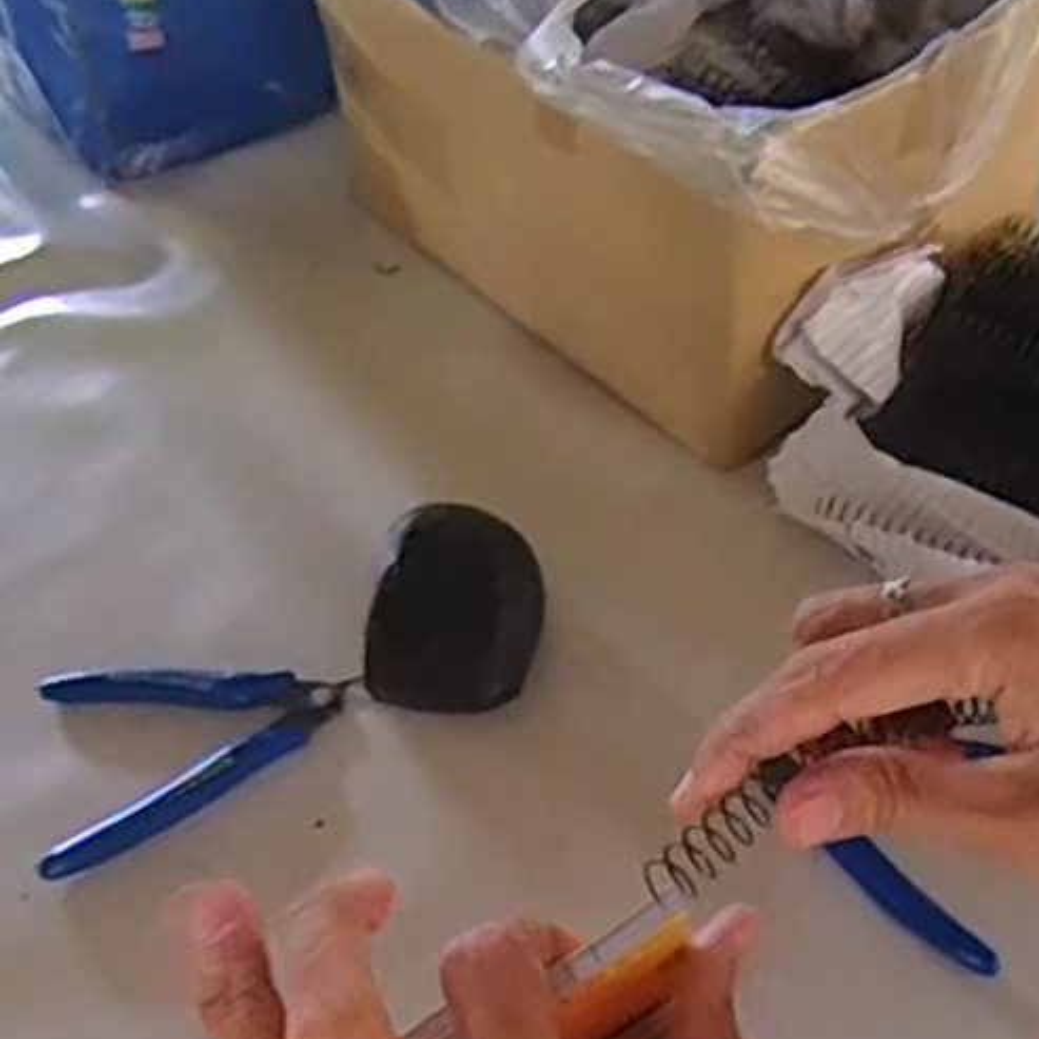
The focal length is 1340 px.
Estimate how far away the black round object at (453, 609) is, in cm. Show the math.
Opposite edges: (453, 503), (453, 715)
Real size ≈ 8.3 cm
Apparent size = 715 - 503 = 212 px
Distance from the camera = focal length × real size / apparent size = 1340 × 8.3 / 212 = 52.5 cm
